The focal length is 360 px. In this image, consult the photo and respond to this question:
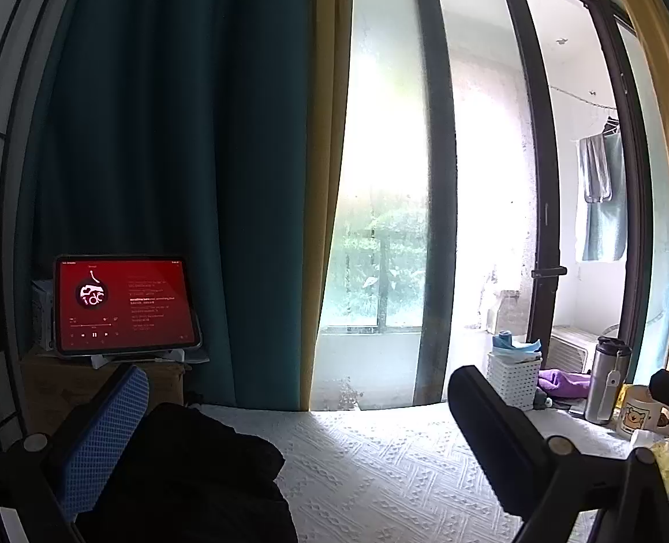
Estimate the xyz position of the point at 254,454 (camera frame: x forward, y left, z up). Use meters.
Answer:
(0.407, 0.098, -0.236)

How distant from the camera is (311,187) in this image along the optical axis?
56.7cm

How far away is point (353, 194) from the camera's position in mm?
731

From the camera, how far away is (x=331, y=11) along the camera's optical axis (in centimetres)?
50.3

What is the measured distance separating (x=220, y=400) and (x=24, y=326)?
0.407m

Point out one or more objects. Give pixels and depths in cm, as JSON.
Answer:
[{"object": "white textured cover", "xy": [395, 497], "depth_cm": 42.0}, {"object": "tablet", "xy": [126, 303], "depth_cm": 50.5}]

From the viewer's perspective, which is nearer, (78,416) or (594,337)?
(78,416)

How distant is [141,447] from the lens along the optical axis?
32.1 cm

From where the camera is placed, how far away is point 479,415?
3.54 inches

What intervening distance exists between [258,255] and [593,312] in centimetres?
260.1

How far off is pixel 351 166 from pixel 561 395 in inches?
26.96

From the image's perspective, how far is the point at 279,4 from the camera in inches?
18.98

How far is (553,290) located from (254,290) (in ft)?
2.459

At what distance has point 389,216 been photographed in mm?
752

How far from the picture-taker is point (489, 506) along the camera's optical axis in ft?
1.245

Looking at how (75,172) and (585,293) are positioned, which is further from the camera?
(585,293)

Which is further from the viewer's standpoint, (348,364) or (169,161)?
(348,364)

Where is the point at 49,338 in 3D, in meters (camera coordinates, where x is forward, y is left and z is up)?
(0.434, 0.459, -0.112)
